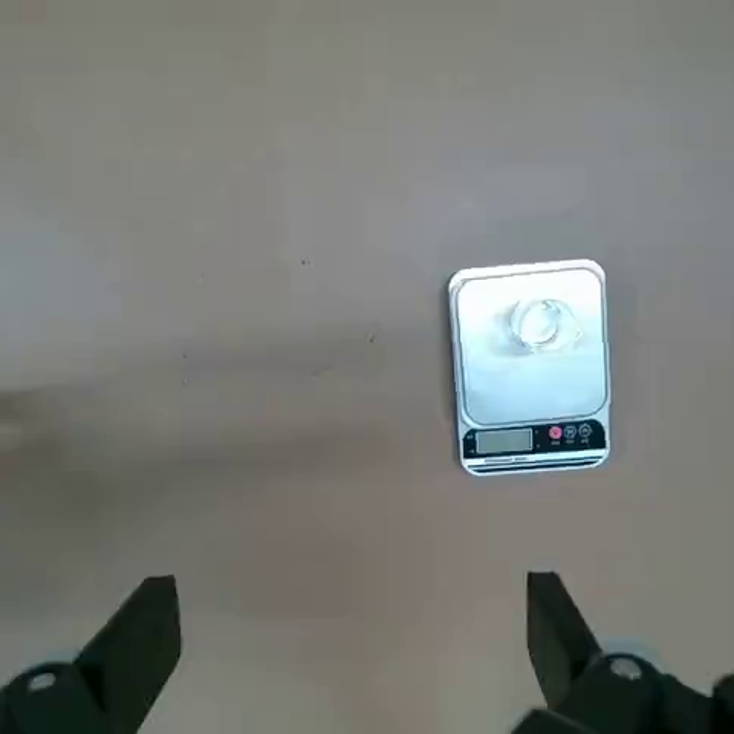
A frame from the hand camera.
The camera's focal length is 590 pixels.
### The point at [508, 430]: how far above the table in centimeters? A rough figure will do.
Around 2cm.

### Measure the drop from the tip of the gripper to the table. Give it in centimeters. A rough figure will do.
Around 44cm.

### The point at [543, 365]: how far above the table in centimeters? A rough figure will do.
Around 3cm.

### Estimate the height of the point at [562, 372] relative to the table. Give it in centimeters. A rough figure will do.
Around 3cm.

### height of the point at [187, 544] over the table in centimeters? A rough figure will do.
Around 0cm.

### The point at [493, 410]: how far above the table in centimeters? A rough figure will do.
Around 3cm.

